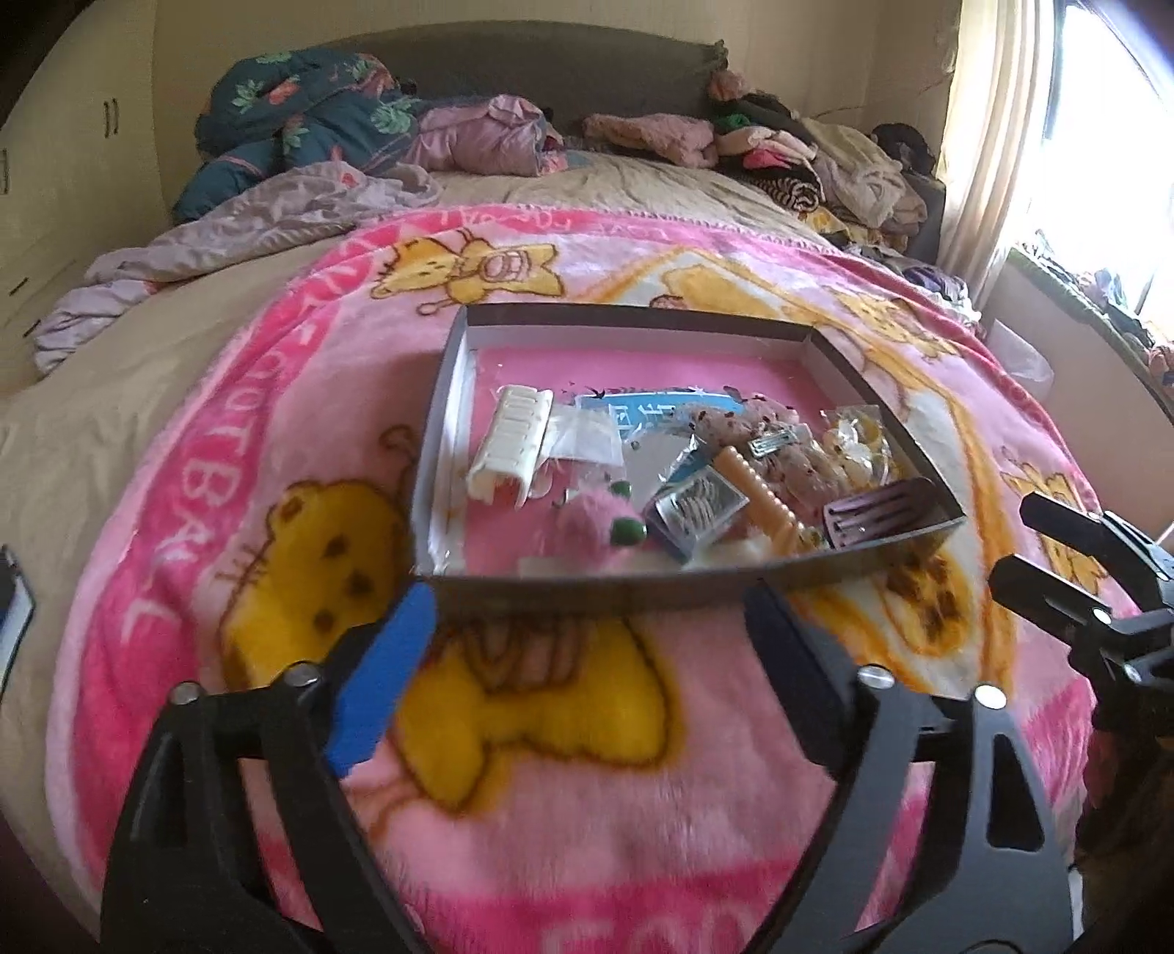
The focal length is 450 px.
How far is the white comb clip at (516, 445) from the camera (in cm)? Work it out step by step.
Physical size: about 2.7 cm
Endpoints: (485, 436), (539, 453)
Apparent size = sqrt((539 - 485)^2 + (453 - 436)^2) = 57 px
Distance = focal length * physical size / apparent size = 450 * 2.7 / 57 = 21.3 cm
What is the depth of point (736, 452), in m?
0.235
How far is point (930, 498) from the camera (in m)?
0.226
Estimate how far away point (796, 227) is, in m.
0.859
